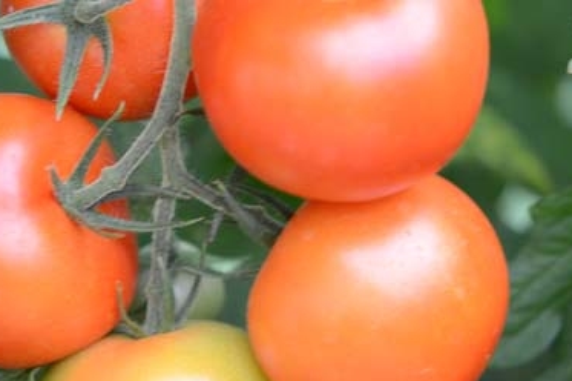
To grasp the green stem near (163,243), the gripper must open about 0.6 cm.
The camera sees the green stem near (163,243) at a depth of 63.3 cm.
